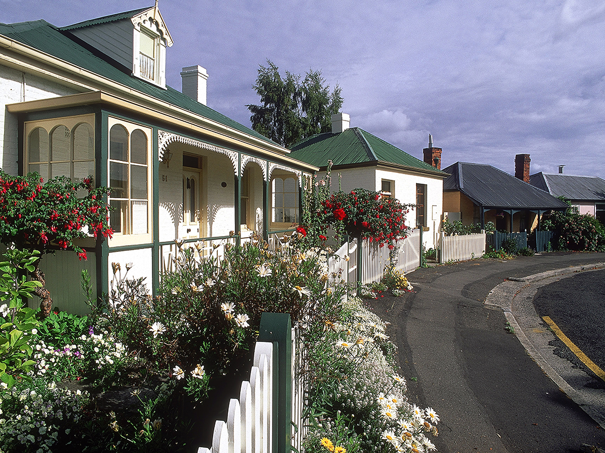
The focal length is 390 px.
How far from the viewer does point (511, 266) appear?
1656 centimetres

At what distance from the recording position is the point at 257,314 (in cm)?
283

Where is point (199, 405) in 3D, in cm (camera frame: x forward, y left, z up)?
(281, 75, -131)

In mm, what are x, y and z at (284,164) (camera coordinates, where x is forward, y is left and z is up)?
(12129, 578, 1934)

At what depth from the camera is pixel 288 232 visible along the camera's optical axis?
40.3ft

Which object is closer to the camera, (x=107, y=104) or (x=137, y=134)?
(x=107, y=104)

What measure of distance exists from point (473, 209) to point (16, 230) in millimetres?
23522

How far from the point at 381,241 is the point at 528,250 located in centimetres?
1456

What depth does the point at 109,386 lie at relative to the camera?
3.89 meters

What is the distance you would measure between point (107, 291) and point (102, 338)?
1.28 m

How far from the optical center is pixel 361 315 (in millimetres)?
4889

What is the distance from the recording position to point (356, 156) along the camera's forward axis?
16867 mm

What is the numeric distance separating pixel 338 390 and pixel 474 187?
23.1 meters

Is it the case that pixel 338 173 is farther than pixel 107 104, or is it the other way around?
pixel 338 173

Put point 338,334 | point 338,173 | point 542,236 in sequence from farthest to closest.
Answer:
point 542,236 → point 338,173 → point 338,334

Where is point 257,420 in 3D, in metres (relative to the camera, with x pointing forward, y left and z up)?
(1.95, 0.23, -0.98)

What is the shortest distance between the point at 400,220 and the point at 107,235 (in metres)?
7.86

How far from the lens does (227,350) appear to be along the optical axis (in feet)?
9.03

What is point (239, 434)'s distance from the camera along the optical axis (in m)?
1.73

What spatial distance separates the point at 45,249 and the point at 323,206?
6.54 m

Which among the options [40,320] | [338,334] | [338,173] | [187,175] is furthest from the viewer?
[338,173]

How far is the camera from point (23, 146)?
5766mm
